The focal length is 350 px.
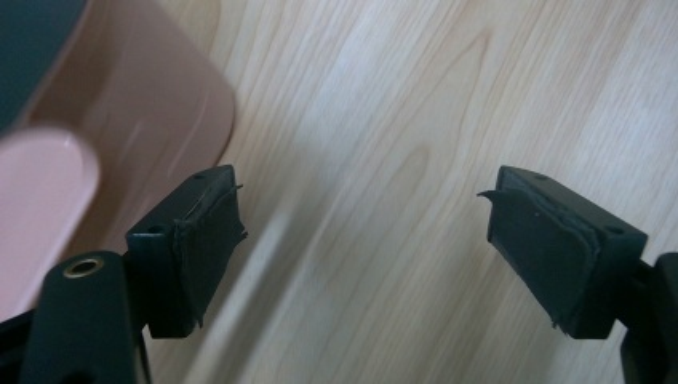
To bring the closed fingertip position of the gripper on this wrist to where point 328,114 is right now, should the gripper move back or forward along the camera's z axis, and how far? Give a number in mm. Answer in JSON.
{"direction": "forward", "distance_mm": 24}

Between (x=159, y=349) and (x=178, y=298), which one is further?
(x=159, y=349)

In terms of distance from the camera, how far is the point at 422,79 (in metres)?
0.130

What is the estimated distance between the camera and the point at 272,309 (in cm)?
12.5

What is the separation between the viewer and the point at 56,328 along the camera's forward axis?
0.053 meters

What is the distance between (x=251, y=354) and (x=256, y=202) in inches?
2.17

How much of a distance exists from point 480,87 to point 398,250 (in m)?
0.065

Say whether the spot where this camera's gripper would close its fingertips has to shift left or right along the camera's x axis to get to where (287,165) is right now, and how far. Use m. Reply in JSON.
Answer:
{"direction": "left", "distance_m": 0.030}

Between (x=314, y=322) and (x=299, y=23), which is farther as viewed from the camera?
(x=299, y=23)

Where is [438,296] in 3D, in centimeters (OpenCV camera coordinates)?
(3.3, 3.4, 11.3)

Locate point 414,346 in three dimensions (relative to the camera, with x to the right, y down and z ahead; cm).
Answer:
(2.4, 5.0, 11.2)

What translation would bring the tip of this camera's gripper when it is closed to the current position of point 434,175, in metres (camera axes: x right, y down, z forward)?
(0.023, -0.008, 0.010)

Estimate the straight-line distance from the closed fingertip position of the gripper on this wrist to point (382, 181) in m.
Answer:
0.016

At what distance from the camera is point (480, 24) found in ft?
0.423

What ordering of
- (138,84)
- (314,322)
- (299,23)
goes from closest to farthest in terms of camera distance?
(138,84), (314,322), (299,23)

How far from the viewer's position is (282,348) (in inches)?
4.79

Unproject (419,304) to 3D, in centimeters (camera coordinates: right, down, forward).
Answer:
(2.7, 3.7, 11.4)

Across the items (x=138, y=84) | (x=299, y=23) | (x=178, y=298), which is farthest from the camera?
(x=299, y=23)

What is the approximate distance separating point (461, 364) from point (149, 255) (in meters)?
0.095

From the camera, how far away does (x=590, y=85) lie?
11.6cm

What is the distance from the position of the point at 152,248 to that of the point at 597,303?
0.290ft

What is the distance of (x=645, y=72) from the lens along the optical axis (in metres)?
0.113

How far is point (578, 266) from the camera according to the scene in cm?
6.9

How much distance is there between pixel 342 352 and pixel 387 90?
96mm

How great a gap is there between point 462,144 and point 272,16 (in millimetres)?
99

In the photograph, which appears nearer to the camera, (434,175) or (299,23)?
(434,175)

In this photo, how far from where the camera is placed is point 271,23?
5.96 inches
